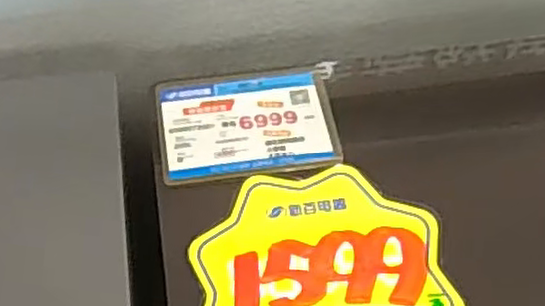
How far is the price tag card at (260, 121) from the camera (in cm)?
62.3
